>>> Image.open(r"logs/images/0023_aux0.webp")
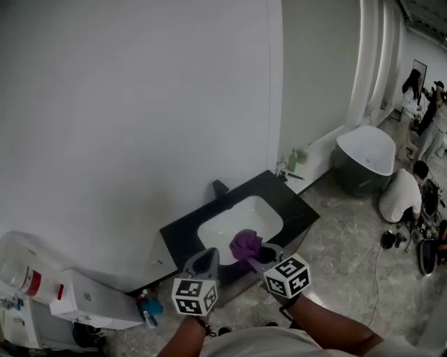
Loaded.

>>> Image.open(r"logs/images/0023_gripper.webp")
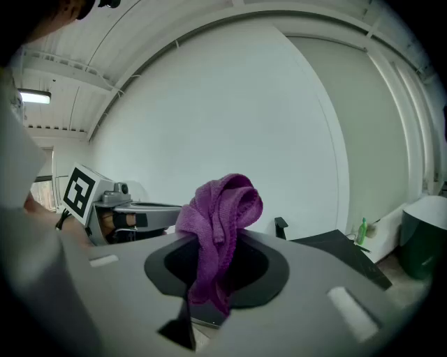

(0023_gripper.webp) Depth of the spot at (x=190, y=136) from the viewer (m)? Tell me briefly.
I'd estimate 0.660 m.

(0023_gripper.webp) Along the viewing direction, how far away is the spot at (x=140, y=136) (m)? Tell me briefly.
It's about 0.802 m away.

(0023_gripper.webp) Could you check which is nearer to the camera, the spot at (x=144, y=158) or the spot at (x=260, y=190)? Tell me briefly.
That's the spot at (x=260, y=190).

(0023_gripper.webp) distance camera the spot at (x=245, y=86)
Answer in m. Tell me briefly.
Approximately 0.539 m.

